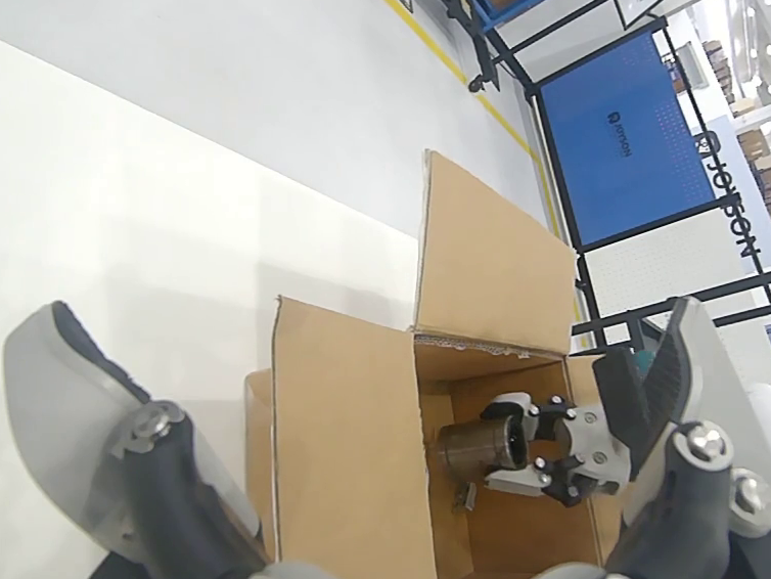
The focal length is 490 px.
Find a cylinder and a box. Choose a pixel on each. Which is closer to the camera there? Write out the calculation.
Cylinder: pixel (479, 447), depth ~ 43.8 cm
Box: pixel (351, 492), depth ~ 21.5 cm
Depths: 21.5 < 43.8
Closer: box
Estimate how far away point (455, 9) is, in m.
2.720
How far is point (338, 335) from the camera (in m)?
0.234
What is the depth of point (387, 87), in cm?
201.9
